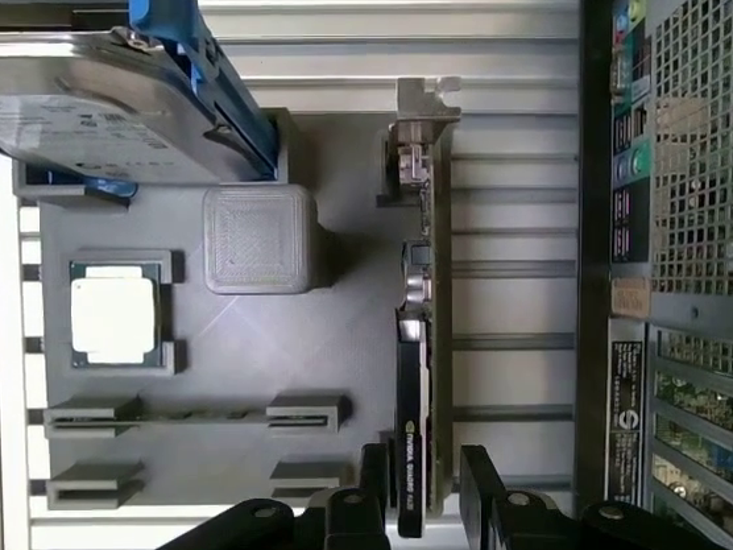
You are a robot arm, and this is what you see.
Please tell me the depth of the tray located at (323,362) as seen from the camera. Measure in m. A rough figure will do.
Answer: I'd say 0.28 m.
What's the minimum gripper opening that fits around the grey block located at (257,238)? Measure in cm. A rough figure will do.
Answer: My estimate is 3 cm.
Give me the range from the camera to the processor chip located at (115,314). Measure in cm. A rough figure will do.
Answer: Roughly 26 cm from the viewpoint.
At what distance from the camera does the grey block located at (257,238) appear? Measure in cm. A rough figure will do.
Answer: The grey block located at (257,238) sits about 14 cm away.
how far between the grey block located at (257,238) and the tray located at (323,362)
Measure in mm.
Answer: My estimate is 148 mm.
